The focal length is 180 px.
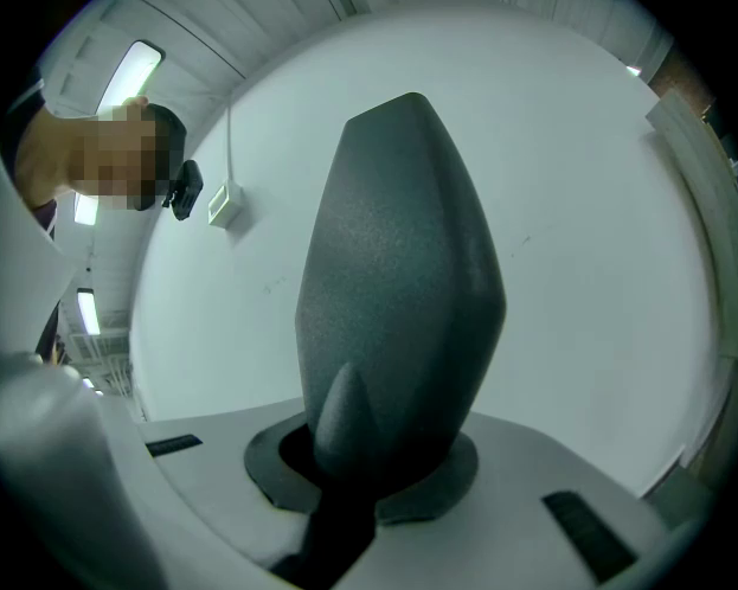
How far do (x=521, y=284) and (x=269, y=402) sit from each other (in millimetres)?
470

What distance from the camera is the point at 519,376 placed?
180mm

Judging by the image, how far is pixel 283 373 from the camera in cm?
28.9

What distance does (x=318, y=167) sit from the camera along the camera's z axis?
0.28m

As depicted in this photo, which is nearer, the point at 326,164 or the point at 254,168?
the point at 326,164

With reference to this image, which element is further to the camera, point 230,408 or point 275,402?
point 230,408

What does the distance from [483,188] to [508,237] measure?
0.07 m

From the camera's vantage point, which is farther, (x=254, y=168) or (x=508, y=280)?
(x=254, y=168)

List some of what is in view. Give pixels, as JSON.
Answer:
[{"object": "dark grey nozzle", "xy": [397, 275]}]

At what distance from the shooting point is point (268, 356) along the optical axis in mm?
302

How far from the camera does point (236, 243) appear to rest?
345 mm

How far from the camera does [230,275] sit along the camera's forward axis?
348mm

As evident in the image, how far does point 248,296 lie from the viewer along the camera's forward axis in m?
0.32

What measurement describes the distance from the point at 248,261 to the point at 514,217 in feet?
1.53

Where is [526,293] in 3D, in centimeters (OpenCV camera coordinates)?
(19.8, -0.2, 18.2)

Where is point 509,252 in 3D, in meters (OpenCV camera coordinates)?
(0.179, -0.053, 0.190)

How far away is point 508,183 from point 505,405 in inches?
12.03

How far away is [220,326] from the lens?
35.6 centimetres
